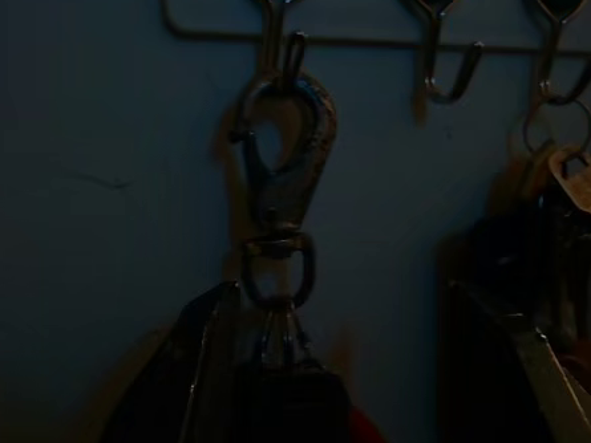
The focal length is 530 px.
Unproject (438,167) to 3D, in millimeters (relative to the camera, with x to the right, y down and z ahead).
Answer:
(42, -15, 153)

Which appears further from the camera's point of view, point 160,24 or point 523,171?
point 523,171

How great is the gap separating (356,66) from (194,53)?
0.041 meters

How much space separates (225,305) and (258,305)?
0.101ft

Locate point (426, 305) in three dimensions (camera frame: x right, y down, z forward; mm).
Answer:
(40, 26, 160)

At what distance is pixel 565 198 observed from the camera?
0.493 ft

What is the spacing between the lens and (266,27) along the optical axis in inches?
4.82

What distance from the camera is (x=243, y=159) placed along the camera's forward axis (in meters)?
0.123

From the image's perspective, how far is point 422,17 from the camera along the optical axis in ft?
0.454

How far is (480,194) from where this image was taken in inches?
6.33

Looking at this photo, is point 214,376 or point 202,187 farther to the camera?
point 202,187

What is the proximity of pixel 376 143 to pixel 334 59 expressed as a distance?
0.083ft

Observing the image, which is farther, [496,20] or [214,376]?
[496,20]

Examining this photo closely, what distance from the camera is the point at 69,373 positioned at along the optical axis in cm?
12.3

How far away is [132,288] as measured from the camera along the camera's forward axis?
12.5 centimetres

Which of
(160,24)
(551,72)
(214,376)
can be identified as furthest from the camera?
(551,72)

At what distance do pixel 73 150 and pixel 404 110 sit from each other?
0.276ft

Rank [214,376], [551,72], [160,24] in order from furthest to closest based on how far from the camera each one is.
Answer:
[551,72] → [160,24] → [214,376]

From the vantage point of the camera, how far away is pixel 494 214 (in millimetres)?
164

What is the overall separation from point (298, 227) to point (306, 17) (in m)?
0.050

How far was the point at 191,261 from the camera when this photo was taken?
12.9 centimetres

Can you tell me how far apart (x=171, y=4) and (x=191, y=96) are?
20 millimetres

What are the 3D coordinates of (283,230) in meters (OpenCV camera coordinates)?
(-0.003, 0.002, 0.123)
